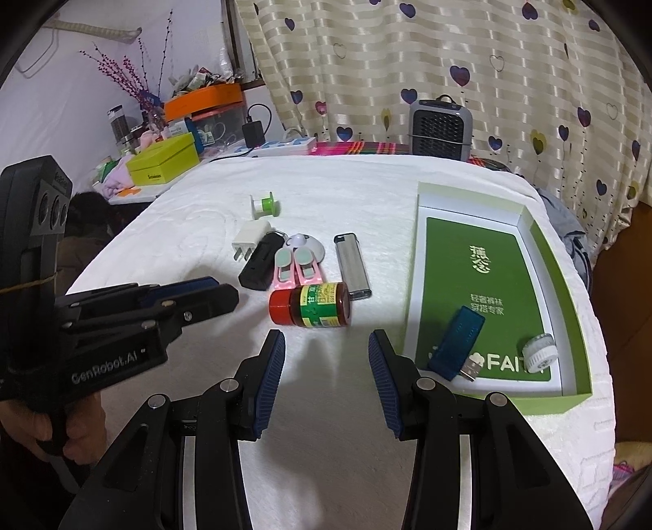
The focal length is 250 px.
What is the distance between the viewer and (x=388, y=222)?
278 millimetres

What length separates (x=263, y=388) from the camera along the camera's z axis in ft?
0.259

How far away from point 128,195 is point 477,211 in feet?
3.078

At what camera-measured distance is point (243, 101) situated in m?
0.743

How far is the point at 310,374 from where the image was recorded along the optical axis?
0.162 meters

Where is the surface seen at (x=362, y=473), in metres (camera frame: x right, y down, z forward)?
(0.022, 0.116, 0.109)

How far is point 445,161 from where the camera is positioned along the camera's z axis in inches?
14.21

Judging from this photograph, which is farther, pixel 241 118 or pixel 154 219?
pixel 241 118

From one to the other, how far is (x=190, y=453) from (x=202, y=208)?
0.350 metres

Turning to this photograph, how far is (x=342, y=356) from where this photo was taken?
0.170 m

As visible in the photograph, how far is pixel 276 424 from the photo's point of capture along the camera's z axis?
5.41 inches

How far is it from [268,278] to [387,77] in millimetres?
654

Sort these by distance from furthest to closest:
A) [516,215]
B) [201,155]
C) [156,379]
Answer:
[201,155]
[516,215]
[156,379]

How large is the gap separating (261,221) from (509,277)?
0.273 meters

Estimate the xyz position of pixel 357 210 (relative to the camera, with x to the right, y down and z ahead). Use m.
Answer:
(0.041, -0.077, 0.302)

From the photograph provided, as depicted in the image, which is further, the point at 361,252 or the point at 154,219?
the point at 154,219

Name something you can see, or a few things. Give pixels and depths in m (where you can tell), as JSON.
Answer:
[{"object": "little jar", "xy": [311, 303], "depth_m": 0.169}, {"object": "white cloth", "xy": [326, 428], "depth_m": 0.133}, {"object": "green box", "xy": [556, 285]}]

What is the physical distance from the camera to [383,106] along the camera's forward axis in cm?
58.6
